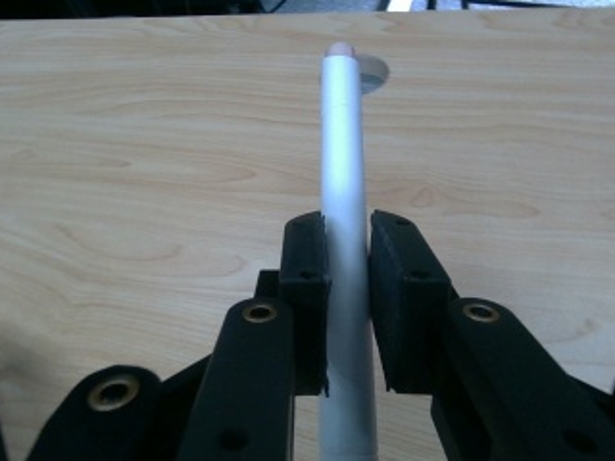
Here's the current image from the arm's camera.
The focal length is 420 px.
> Please tell me the depth of the spot at pixel (477, 81) as seen from the camera. Answer in cm. Leave out the unit.
27.8
> Please tell me the depth of the spot at pixel (231, 216) as seen from the camera. Answer in cm. Leave out the unit.
25.1
> Please tell me the depth of the spot at pixel (29, 291) as seen from the camera. Answer in cm. Leave out the unit.
24.7
> Please tell me the depth of the spot at pixel (590, 218) as seen from the camera. Answer in cm. Leave out the unit.
20.8
> Please tell me the depth of the spot at pixel (198, 66) as seen from the camera. Answer in cm. Leave out the unit.
35.2
> Please tell me the depth of the spot at pixel (598, 258) as seen from the camera. Answer in cm. Leave out the unit.
19.6
